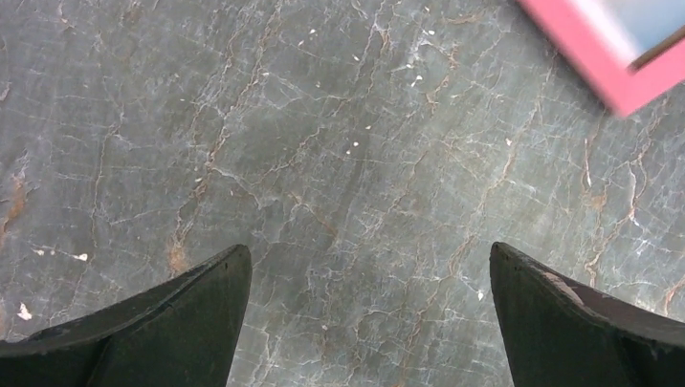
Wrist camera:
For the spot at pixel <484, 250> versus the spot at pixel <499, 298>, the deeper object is the spot at pixel <484, 250>.
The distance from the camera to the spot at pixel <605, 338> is 71 millimeters.
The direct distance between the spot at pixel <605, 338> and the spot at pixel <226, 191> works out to 234 millimeters.
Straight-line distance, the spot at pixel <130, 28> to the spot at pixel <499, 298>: 266 millimeters.
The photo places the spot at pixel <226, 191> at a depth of 269 millimeters.
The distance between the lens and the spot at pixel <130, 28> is 267 millimeters.
